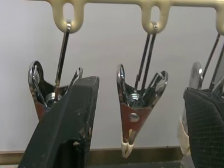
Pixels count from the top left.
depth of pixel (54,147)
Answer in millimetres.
Approximately 61 mm.
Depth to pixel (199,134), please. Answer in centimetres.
Pixel (199,134) sits about 8.4 cm away.
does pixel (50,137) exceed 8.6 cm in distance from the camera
no
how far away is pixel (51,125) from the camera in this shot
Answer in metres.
It's roughly 0.069 m from the lens.
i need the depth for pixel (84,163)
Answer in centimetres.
6.8 cm, roughly.
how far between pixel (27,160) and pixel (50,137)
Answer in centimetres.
Straight line: 0.8 cm.
